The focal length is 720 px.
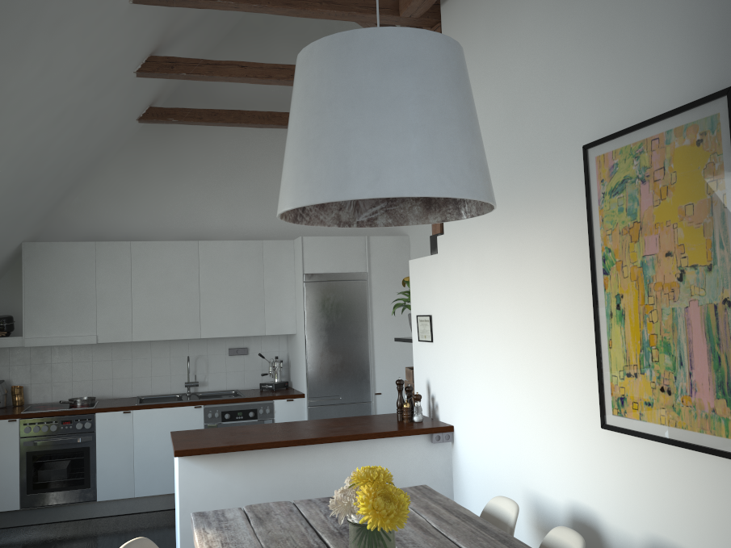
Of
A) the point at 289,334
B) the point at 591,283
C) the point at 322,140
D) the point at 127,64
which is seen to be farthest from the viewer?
the point at 289,334

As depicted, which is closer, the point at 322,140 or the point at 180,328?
the point at 322,140

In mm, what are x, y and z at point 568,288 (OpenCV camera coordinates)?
(908, 65, 3216)

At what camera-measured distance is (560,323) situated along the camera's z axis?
328cm

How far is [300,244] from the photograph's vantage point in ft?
21.7

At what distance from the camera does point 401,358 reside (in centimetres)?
685

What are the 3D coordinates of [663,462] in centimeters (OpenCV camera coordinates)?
(109, 69, 265)

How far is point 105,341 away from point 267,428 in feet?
7.98

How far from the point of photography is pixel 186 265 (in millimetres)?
6596

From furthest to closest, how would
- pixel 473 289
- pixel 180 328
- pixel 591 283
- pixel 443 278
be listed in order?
pixel 180 328, pixel 443 278, pixel 473 289, pixel 591 283

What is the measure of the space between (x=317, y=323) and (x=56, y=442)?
2404mm

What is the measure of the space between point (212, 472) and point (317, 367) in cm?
255

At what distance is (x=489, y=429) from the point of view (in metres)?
4.00

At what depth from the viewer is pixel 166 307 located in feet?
21.4

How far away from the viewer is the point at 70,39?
3773 mm

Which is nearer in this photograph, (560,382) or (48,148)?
(560,382)

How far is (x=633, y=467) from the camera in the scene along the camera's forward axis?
111 inches

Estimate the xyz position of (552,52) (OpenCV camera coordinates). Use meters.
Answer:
(0.86, -1.02, 3.29)

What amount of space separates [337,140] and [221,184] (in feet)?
17.7

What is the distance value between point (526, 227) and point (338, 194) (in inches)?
71.0

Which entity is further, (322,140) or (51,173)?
(51,173)

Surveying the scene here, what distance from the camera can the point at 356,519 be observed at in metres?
2.20

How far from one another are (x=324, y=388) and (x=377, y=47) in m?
4.87
